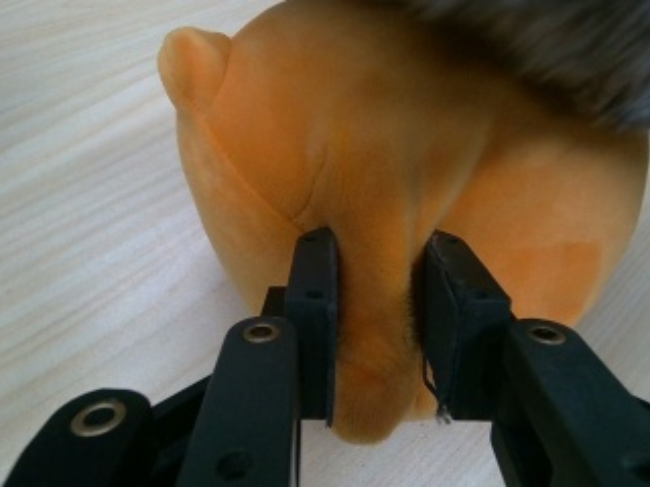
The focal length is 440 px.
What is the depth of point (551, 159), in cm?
9.9
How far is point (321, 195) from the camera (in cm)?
9.7
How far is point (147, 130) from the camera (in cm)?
20.2
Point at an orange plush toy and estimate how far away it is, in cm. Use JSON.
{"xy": [362, 132], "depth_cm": 9.6}
